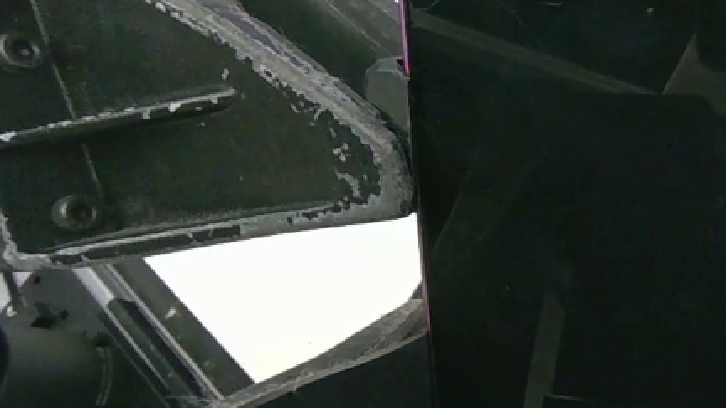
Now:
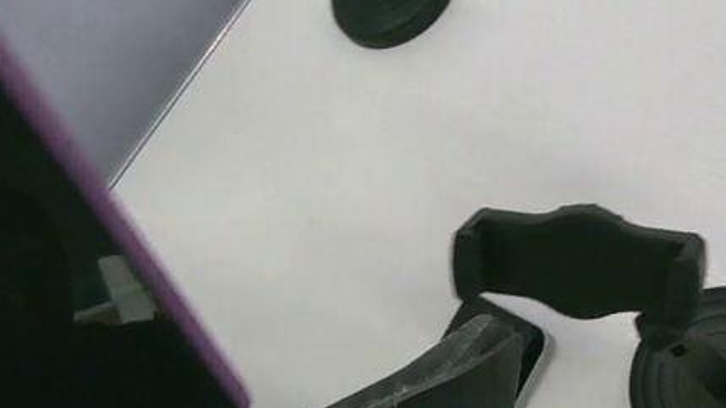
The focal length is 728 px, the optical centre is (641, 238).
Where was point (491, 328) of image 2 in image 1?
on the gripper
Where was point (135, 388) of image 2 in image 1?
moved
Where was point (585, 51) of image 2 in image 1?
out of view
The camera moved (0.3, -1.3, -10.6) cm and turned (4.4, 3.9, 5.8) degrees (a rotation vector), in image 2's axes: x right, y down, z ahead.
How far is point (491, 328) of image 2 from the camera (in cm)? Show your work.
In image 1: it moves with the camera, so can't triangulate
Depth ≈ 13.1 cm
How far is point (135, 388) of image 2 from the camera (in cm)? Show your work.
In image 1: it moved, so can't triangulate
Depth ≈ 21.0 cm
